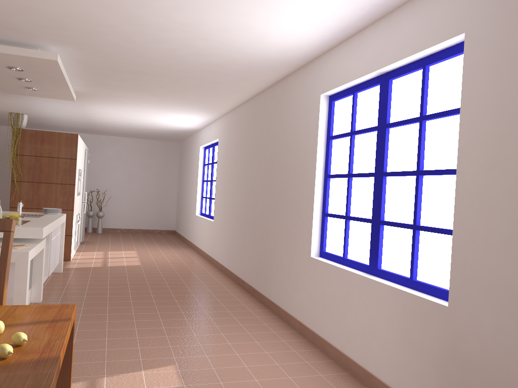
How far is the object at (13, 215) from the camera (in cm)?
482.4
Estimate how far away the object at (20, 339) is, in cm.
135.0
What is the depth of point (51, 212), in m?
5.97
